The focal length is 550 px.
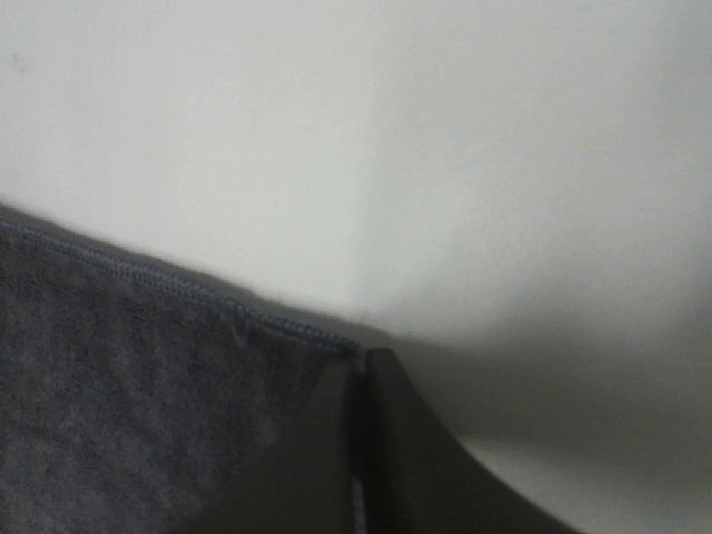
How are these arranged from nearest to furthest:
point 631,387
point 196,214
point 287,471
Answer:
point 287,471 < point 631,387 < point 196,214

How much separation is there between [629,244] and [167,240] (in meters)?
0.114

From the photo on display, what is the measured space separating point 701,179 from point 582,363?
3.9cm

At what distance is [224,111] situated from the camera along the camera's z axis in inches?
5.43

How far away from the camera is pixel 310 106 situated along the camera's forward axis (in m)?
0.126

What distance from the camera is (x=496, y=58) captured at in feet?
0.349

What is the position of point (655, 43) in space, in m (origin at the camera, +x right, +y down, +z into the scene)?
(0.050, -0.034, 0.095)

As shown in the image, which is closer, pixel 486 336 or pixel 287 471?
pixel 287 471

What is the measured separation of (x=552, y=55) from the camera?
10.2cm

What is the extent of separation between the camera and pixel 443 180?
4.52 inches

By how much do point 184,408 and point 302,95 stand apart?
9.4cm

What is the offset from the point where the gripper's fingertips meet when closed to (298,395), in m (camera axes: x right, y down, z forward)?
(-0.014, 0.005, 0.018)

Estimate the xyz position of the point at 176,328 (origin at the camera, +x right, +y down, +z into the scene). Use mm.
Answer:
(-50, 22, 155)

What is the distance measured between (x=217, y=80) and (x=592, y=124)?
0.284 feet

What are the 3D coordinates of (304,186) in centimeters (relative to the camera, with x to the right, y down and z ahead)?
(-1.2, -1.4, 13.1)

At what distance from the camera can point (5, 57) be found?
17.2cm

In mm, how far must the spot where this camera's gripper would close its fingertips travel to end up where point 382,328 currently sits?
15

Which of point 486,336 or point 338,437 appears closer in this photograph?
point 338,437

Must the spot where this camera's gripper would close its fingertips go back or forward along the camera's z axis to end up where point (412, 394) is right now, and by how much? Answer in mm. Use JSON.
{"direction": "back", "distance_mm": 24}

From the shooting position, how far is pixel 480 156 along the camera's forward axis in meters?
0.111

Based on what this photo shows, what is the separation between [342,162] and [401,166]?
0.014m

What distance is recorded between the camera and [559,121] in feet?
0.339

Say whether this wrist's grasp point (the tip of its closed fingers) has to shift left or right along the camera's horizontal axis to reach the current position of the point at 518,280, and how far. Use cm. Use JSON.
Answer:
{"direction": "right", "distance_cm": 3.2}

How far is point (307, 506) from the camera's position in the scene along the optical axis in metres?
0.065

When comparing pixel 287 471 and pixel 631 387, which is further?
pixel 631 387

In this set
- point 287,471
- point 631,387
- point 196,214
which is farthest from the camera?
point 196,214

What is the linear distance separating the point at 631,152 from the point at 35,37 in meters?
0.163
